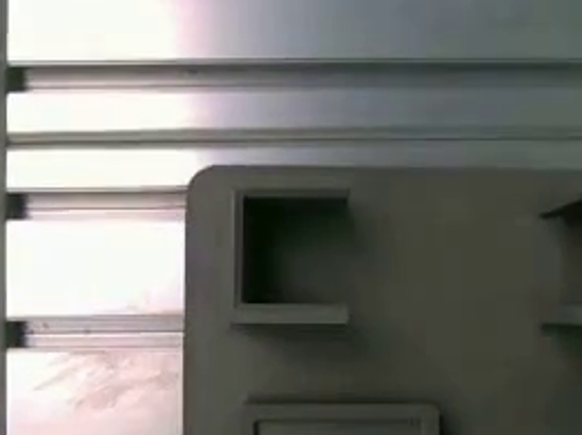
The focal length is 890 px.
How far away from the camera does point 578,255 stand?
0.268 metres

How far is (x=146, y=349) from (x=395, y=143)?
101mm

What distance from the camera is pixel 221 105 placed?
28.0cm

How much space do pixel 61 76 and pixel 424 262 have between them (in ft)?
0.420

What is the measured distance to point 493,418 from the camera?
0.264 metres

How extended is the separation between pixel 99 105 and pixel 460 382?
0.462ft

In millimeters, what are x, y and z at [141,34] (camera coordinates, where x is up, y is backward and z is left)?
(57, -282, 47)

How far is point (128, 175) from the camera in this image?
0.278 meters

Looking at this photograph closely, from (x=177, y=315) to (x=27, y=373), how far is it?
0.162 feet

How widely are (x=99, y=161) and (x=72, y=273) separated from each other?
0.036 meters

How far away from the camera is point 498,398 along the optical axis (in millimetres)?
264

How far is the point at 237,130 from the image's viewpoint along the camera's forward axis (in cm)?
28.0

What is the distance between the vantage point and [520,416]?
264 millimetres

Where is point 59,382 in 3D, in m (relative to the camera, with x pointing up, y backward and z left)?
(-0.051, -0.272, 0.071)

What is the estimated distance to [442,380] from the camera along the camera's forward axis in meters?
0.265

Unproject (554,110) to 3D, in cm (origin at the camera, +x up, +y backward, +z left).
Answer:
(3.4, -28.0, -8.4)

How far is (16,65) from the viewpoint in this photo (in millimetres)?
282

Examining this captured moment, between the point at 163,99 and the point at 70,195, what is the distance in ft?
0.138
